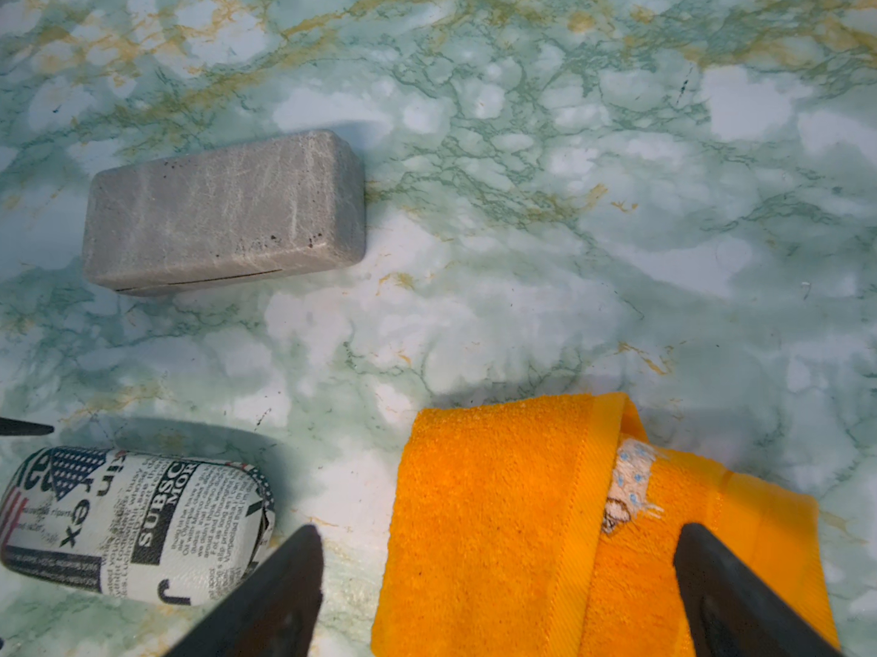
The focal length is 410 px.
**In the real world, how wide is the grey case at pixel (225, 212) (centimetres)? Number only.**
7.2

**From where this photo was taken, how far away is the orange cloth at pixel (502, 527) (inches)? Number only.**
6.7

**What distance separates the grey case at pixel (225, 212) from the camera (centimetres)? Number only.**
22.6

